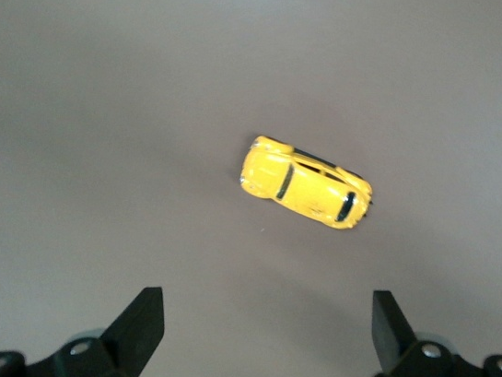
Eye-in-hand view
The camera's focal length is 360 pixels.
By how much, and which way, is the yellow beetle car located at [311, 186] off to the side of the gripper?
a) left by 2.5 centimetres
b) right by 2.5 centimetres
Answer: b
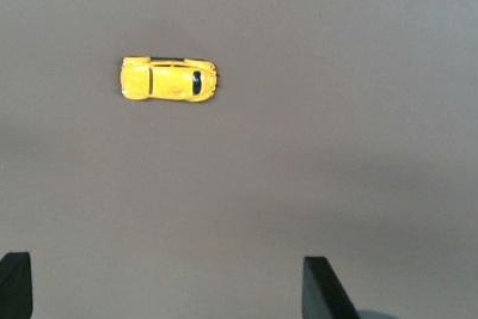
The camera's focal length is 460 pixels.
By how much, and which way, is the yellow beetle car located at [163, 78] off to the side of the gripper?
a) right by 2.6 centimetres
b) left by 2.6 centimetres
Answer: b
